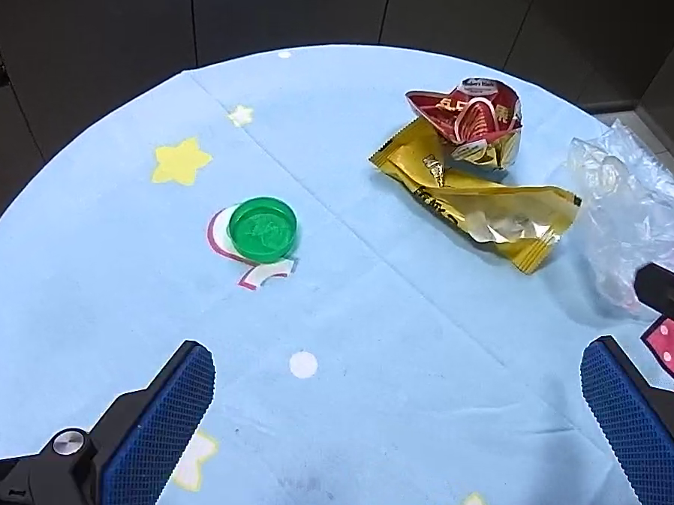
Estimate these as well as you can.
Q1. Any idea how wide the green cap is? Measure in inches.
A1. 1.5

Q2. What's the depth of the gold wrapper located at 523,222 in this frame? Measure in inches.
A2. 10.2

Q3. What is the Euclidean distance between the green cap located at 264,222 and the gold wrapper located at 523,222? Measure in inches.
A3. 5.7

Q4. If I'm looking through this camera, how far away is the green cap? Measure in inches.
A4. 9.6

